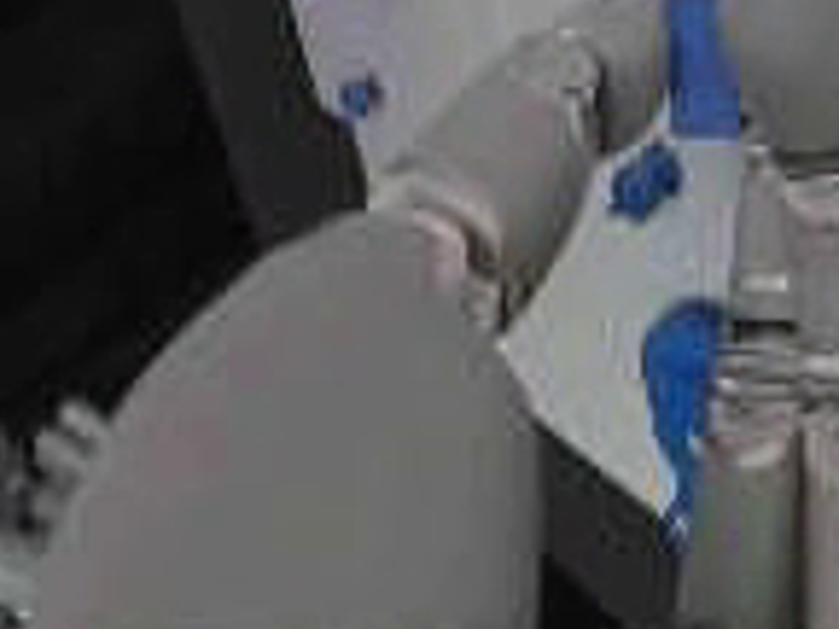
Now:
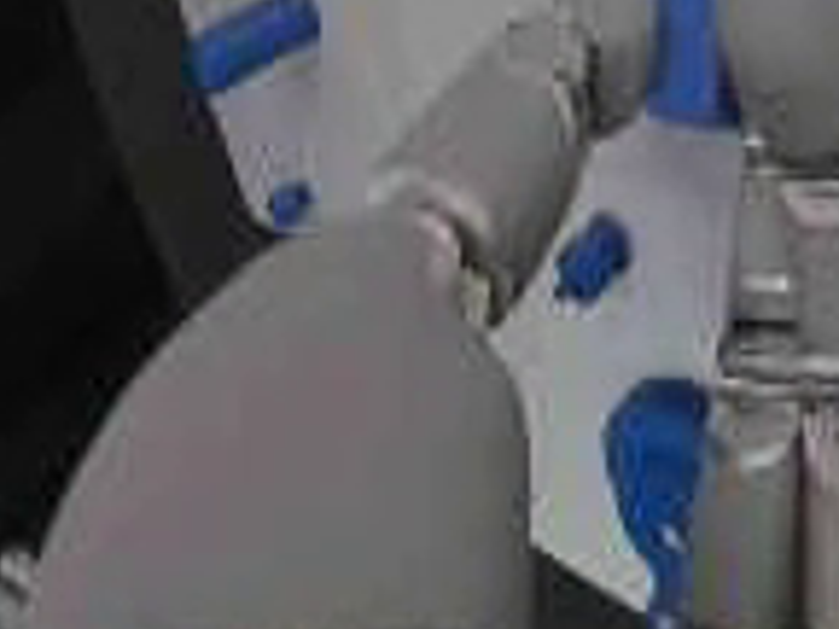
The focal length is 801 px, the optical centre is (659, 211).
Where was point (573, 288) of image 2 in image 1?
[626, 206]
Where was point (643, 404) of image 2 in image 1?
[680, 322]
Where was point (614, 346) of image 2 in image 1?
[656, 267]
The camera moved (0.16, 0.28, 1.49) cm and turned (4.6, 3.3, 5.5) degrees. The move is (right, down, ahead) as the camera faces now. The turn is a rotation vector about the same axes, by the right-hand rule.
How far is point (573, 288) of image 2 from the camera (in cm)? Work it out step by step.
In image 1: (626, 206)
Lens distortion: too large to triangulate
Depth by eye ≈ 18.3 cm
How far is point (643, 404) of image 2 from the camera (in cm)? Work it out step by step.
In image 1: (680, 322)
Lens distortion: too large to triangulate
Depth by eye ≈ 20.1 cm
